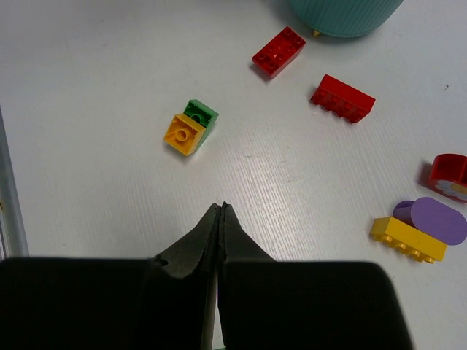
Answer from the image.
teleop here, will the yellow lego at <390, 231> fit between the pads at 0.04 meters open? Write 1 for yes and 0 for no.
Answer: 1
